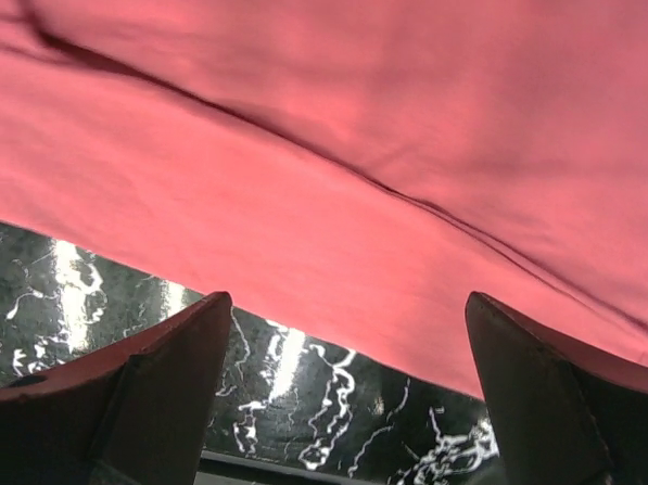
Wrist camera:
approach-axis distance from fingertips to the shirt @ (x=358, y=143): 8.3 centimeters
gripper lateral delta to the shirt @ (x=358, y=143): right 0.5 centimeters
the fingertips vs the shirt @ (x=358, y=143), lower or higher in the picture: lower
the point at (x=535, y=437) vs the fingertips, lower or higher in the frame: lower
